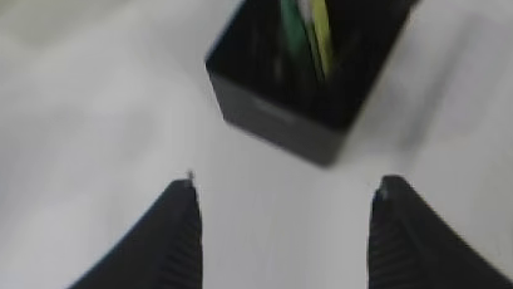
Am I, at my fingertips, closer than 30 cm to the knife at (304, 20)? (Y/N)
Y.
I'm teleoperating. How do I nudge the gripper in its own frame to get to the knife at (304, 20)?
1.5 cm to the right; 3.2 cm down; 18.7 cm forward.
